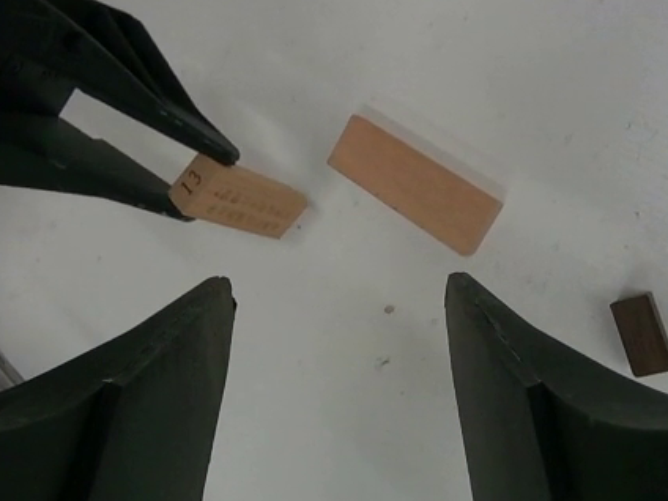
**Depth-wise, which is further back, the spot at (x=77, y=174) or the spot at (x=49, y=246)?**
spot at (x=49, y=246)

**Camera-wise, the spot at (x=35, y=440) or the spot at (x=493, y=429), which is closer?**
spot at (x=35, y=440)

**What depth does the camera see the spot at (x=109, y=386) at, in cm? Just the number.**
8.5

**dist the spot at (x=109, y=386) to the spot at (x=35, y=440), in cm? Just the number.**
2.2

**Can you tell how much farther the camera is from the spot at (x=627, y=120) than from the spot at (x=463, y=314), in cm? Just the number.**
14.1

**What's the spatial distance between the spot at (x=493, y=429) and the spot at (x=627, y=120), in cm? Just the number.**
21.2

